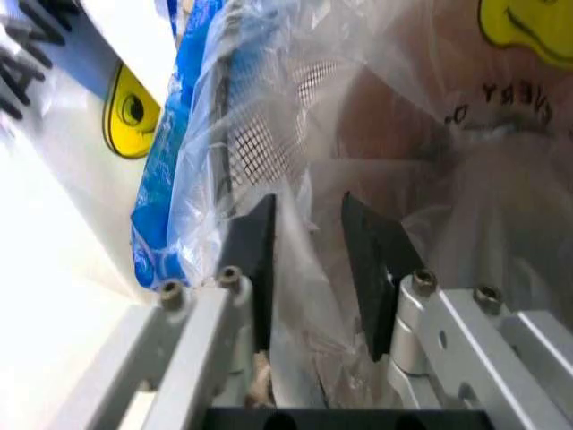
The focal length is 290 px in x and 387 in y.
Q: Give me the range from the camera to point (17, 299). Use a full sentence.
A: Along the camera's viewing axis, point (17, 299) is 291 millimeters out.
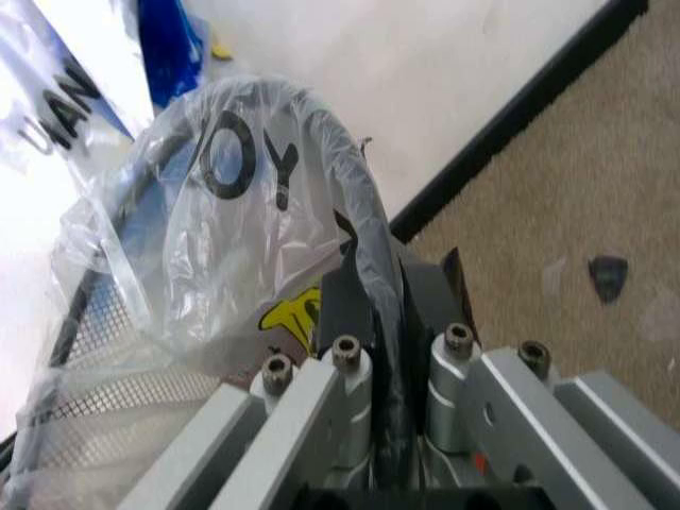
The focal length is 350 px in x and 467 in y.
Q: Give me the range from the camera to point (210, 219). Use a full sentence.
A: Along the camera's viewing axis, point (210, 219) is 177 millimeters out.
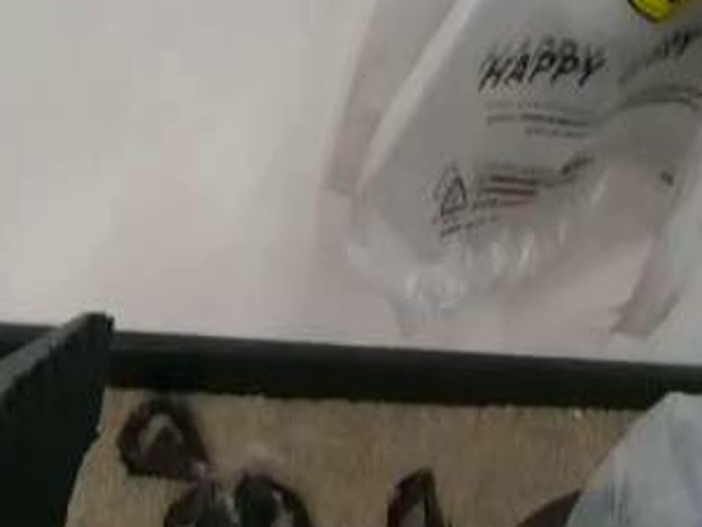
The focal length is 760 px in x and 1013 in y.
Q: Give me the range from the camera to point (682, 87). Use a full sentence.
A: Along the camera's viewing axis, point (682, 87) is 437 millimeters out.
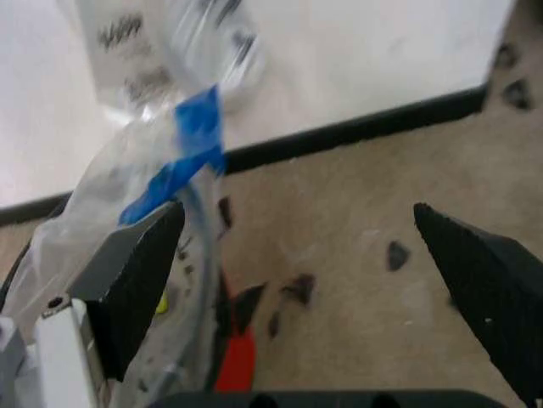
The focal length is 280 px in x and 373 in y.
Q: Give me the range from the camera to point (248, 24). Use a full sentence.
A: Along the camera's viewing axis, point (248, 24) is 417 millimeters out.
